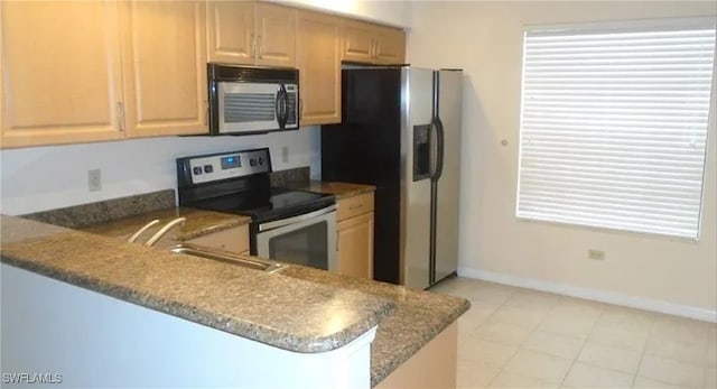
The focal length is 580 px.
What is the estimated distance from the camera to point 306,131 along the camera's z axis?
174 inches

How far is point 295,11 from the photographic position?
11.8 ft

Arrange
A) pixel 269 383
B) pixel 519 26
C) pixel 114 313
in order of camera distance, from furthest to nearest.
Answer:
pixel 519 26 > pixel 114 313 > pixel 269 383

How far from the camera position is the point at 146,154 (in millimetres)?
3207

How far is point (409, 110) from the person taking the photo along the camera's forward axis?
13.2 ft

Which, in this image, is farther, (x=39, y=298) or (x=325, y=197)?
(x=325, y=197)

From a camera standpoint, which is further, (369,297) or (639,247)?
(639,247)

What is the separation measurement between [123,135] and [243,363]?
6.11ft

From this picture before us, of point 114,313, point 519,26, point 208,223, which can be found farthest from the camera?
point 519,26

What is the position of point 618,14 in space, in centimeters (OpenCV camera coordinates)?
(183, -127, 406)

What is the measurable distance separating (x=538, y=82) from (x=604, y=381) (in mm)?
2289

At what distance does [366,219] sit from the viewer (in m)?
4.20

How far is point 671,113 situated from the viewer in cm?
397

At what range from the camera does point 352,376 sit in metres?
1.06

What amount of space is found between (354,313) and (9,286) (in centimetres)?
110

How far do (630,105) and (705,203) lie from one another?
83 centimetres

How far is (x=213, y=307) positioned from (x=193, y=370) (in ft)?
0.58

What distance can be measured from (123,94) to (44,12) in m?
0.48

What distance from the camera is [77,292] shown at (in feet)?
4.64

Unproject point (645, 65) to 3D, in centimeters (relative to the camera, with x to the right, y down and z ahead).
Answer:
(201, -90, 403)

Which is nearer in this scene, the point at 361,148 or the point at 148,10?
the point at 148,10

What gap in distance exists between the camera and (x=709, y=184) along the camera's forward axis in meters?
3.88

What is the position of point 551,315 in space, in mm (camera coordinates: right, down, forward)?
(1369, 857, 4086)
